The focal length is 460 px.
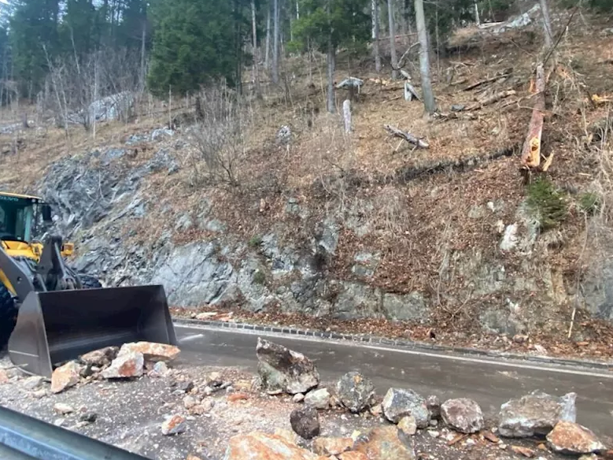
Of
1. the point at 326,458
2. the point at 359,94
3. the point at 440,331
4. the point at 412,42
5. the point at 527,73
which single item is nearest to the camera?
the point at 326,458

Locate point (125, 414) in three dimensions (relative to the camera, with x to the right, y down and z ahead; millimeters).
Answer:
(-1669, 1700, 4432)

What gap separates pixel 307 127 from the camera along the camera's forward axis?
52.8 feet

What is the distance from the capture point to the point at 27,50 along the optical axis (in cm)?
3161

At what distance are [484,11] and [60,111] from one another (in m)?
23.4

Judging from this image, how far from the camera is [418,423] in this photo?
4100mm

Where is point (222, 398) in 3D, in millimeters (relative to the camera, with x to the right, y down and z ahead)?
(-852, 1704, 4843)

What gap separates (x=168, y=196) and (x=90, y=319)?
362 inches

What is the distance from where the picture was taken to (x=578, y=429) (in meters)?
3.73

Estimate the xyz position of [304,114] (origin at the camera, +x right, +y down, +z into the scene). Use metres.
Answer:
(-0.04, -4.37, 17.35)

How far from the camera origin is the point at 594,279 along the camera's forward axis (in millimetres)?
7768

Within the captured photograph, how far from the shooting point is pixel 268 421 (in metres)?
4.21

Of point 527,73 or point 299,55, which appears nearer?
point 527,73

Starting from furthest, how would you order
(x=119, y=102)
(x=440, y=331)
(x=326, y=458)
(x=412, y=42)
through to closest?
(x=119, y=102) → (x=412, y=42) → (x=440, y=331) → (x=326, y=458)

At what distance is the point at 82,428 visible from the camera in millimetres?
4134

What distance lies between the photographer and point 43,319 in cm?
570

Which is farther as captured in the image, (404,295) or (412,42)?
(412,42)

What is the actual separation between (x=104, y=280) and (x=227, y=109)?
22.3 ft

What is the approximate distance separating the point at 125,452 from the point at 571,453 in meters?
3.23

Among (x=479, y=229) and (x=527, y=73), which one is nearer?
(x=479, y=229)

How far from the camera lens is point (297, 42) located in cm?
1777

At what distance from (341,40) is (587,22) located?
8559 mm

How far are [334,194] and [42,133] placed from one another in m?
24.5
